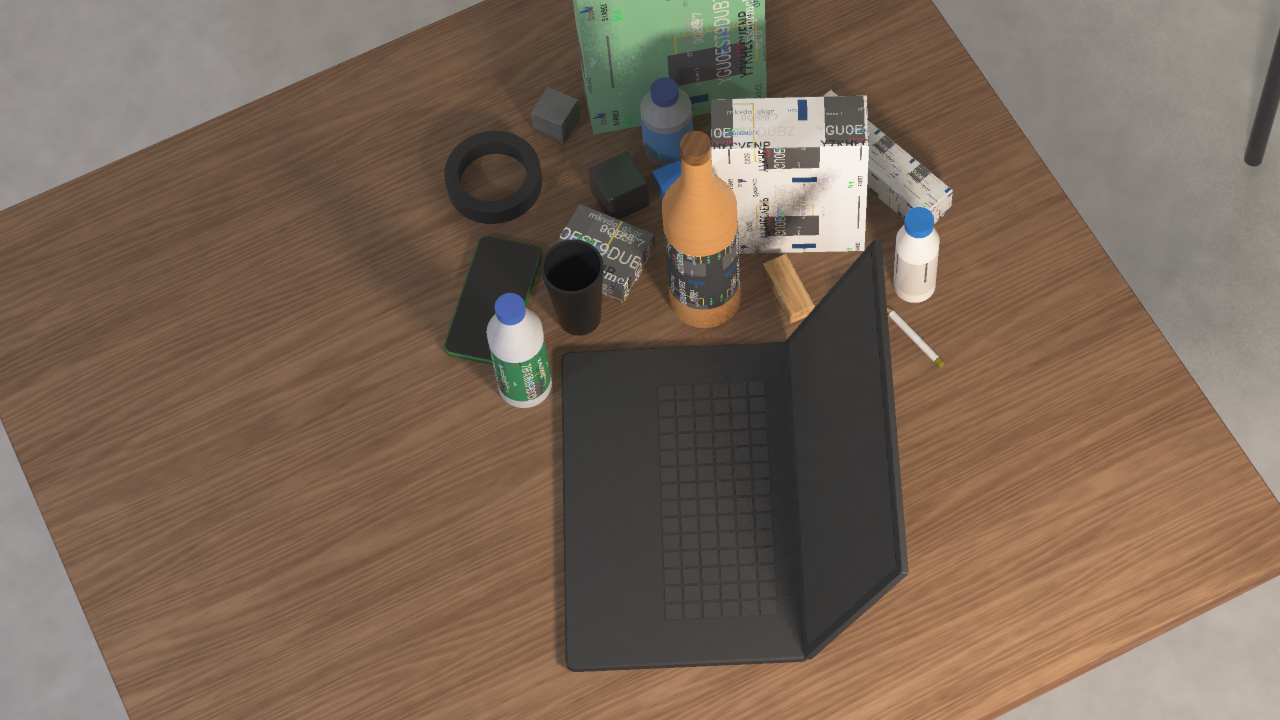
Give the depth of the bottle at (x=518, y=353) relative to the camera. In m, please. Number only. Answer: 2.66
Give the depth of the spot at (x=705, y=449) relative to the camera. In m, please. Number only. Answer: 2.72
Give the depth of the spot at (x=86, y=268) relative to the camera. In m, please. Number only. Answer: 2.88
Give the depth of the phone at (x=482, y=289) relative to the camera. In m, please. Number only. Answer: 2.83
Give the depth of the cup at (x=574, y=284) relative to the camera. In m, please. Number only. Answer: 2.80
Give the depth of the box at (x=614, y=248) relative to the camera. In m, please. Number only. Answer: 2.82
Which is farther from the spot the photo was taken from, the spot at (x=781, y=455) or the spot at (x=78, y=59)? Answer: spot at (x=78, y=59)
